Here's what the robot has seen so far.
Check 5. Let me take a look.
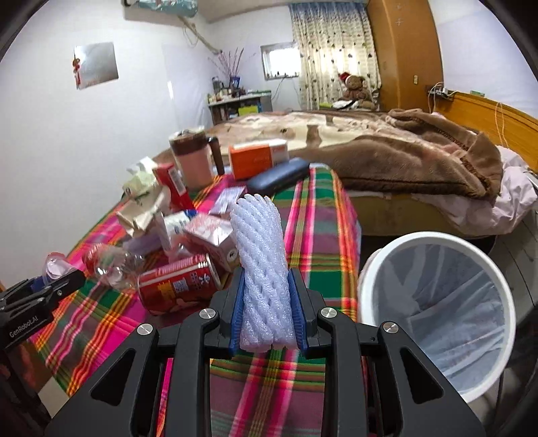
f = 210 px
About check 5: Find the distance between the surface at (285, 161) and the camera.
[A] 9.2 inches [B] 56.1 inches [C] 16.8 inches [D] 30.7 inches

C

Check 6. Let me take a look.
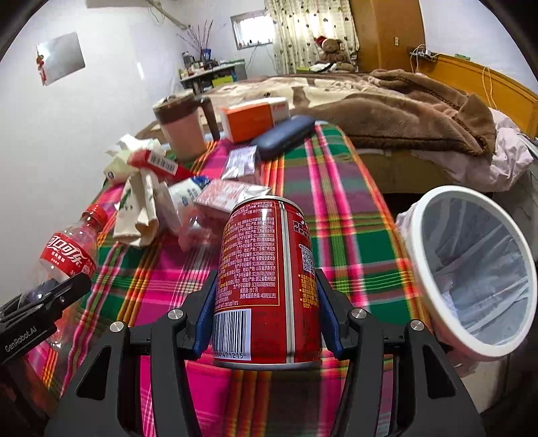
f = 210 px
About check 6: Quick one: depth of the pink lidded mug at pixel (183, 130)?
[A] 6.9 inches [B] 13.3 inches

B

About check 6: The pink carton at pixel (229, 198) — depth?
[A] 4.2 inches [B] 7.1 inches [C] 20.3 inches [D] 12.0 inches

B

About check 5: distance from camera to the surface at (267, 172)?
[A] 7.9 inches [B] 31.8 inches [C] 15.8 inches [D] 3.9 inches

C

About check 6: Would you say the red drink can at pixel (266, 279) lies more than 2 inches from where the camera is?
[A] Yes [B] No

A

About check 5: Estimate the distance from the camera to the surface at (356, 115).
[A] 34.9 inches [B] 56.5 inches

B

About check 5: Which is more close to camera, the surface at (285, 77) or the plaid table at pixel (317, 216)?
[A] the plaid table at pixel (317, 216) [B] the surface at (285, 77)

A

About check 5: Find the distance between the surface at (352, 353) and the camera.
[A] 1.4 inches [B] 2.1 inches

B

